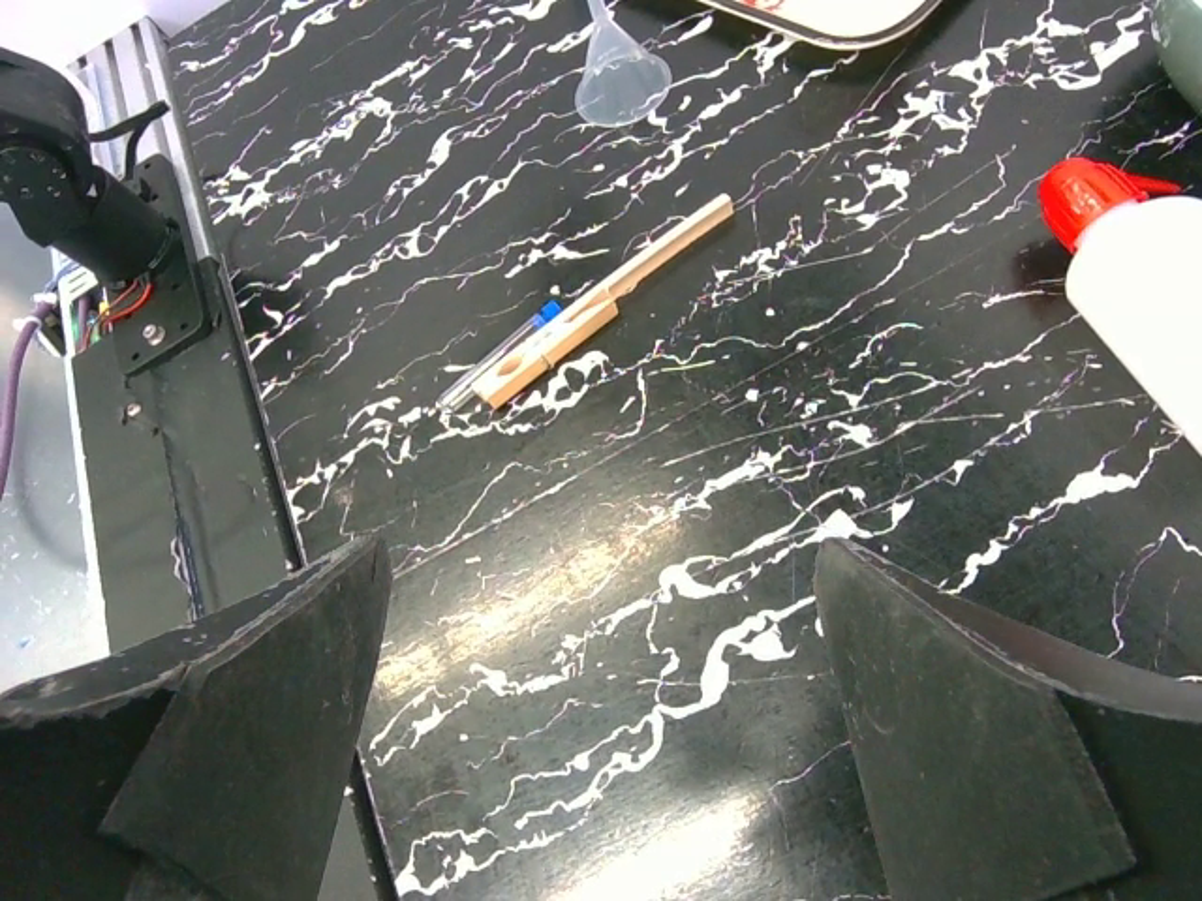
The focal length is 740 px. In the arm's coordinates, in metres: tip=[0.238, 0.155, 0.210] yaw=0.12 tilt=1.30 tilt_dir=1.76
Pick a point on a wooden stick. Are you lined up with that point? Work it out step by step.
Wooden stick: at (583, 320)
Going straight down, the gripper lands at: (716, 679)
Gap right in the picture ≈ -0.059 m
Gap up in the picture ≈ 0.190 m
Picture right, in the arm's axes = (cos(yaw), sin(yaw)) = (cos(0.12), sin(0.12)) = (0.993, 0.120)
Picture up, in the arm's axes = (-sin(yaw), cos(yaw)) = (-0.120, 0.993)
Move = gap right * picture right + gap up * picture up = -0.059 * (0.993, 0.120) + 0.190 * (-0.120, 0.993) = (-0.081, 0.182) m
New position = tip + move = (0.238, 0.155) + (-0.081, 0.182) = (0.157, 0.337) m
Distance to move = sqrt((-0.081)^2 + 0.182^2) = 0.199 m
Lined up (within 0.02 m)? 0.199 >= 0.02, so no
